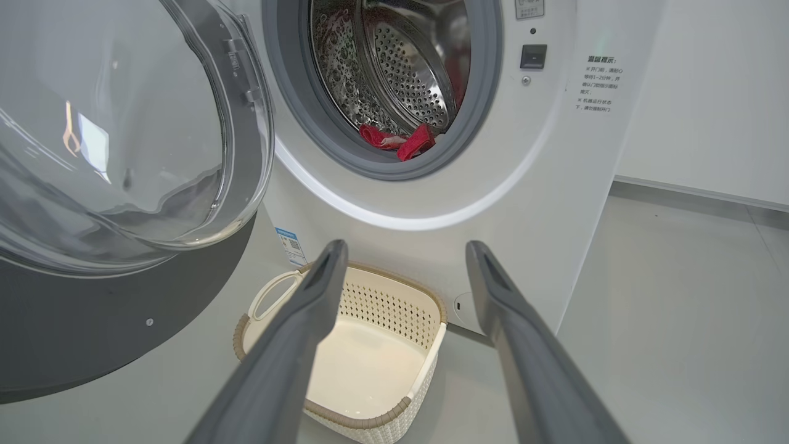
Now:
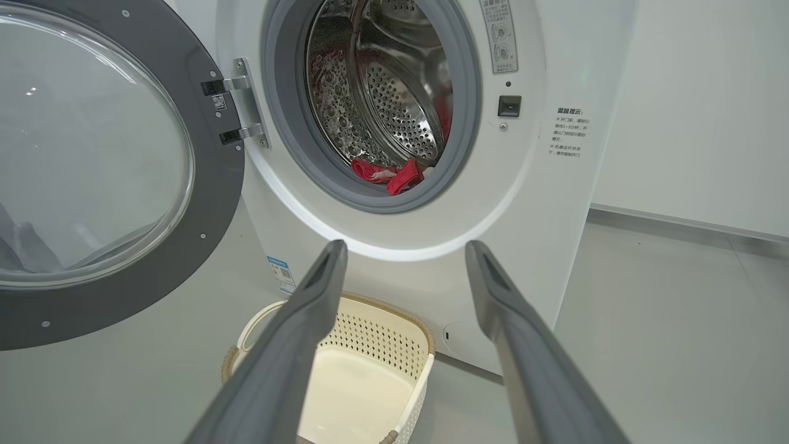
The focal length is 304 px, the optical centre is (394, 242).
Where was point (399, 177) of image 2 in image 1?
[410, 142]
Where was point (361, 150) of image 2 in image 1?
[369, 118]
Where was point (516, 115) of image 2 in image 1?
[541, 66]
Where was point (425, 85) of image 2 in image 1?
[436, 46]
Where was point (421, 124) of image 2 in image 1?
[432, 90]
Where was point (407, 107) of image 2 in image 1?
[417, 71]
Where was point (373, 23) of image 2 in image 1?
out of view
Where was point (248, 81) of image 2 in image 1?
[250, 40]
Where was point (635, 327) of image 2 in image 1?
[650, 299]
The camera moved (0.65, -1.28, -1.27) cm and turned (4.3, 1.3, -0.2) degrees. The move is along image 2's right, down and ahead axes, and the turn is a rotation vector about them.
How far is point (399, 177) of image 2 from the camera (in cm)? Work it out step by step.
Same point in image 1: (410, 142)
Lens distortion: small
Corrected for the turn = (410, 142) rotated by (-4.3, -1.3, 0.2) degrees = (403, 167)
Disparity in y = 167 - 177 = -10 px
Pixels from centre = 167 - 242 = -75 px
Depth = (focal length * move down - pixels from centre * move ahead) / disparity = (304 * (-1.28) - (-75) * (-1.27)) / (-10) = (-389.12 - 95.25) / (-10) = -484.37 / (-10) = 48.4 cm
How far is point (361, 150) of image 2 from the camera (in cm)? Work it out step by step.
Same point in image 1: (369, 118)
Lens distortion: small
Corrected for the turn = (369, 118) rotated by (-4.3, -1.3, 0.2) degrees = (363, 144)
Disparity in y = 144 - 150 = -6 px, too small to triangulate
Depth: about 73.8 cm
